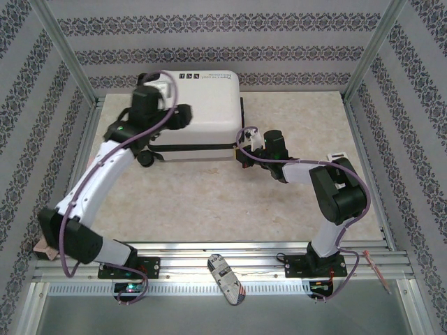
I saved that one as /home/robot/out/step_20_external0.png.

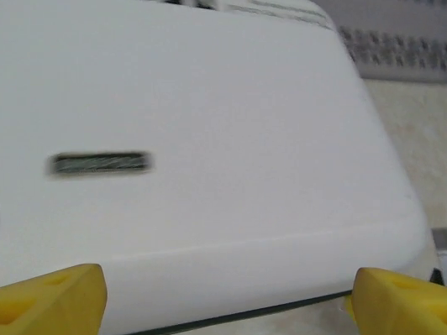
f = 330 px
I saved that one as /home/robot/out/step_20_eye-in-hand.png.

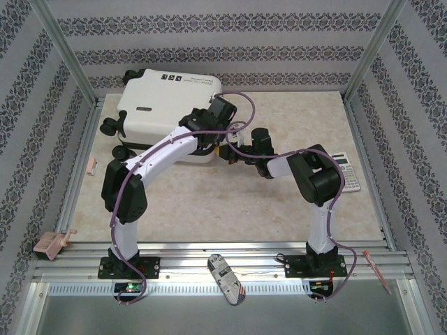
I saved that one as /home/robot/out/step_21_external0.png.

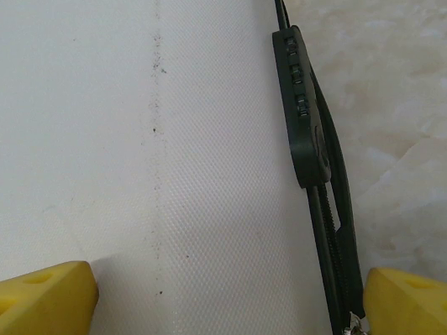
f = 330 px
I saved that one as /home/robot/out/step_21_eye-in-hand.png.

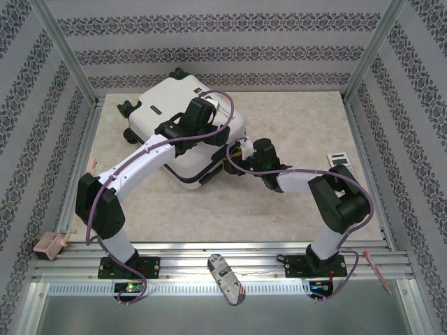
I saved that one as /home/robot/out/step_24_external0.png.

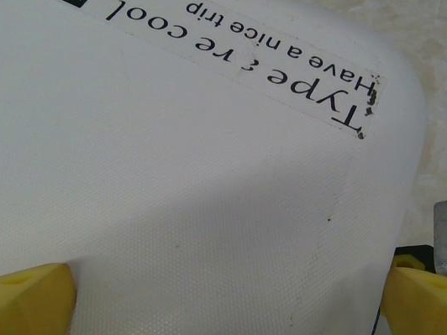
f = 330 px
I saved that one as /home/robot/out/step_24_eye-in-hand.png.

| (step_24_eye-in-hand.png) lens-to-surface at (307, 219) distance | 100 millimetres. |
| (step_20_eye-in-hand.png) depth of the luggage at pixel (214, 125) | 231 millimetres. |
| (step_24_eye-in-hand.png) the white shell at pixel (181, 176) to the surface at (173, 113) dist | 24 millimetres. |
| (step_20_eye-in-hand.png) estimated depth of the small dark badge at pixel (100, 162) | 195 millimetres. |
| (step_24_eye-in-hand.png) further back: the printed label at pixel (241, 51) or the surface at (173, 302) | The printed label at pixel (241, 51). |
